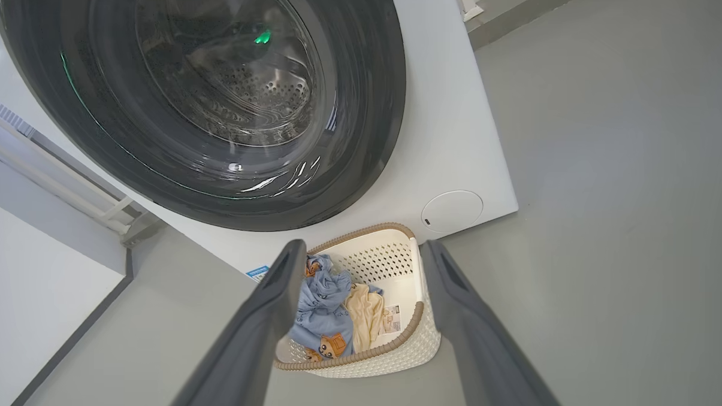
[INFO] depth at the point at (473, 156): 43.0 centimetres.
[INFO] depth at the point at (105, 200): 144.4 centimetres.
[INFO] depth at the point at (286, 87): 41.1 centimetres.
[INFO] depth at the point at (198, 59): 38.9 centimetres.
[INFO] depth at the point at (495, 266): 48.9 centimetres.
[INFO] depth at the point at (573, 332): 37.6 centimetres.
